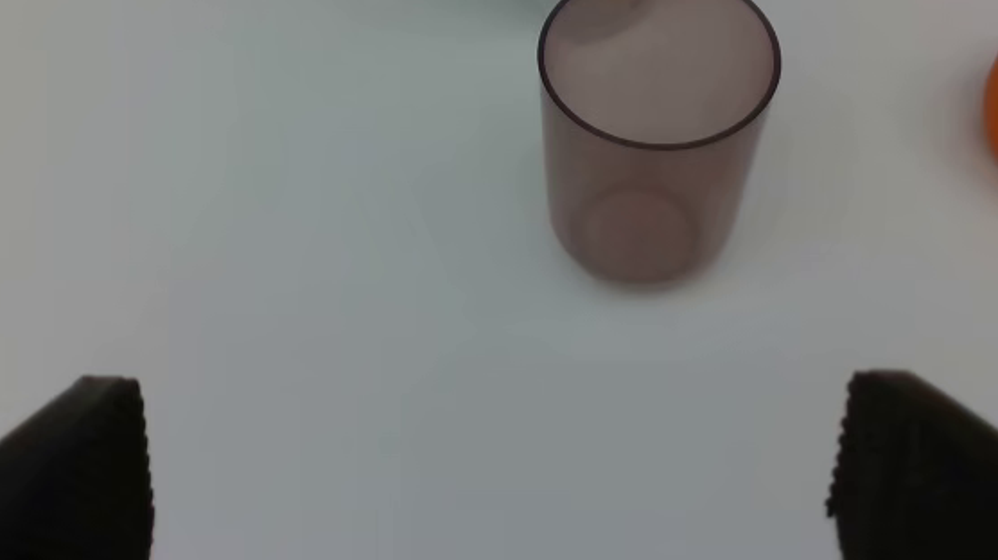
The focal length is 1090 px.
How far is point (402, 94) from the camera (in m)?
0.45
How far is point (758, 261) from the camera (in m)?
0.39
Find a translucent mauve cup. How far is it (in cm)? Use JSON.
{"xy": [659, 121], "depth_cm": 36.7}
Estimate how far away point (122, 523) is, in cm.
10.4
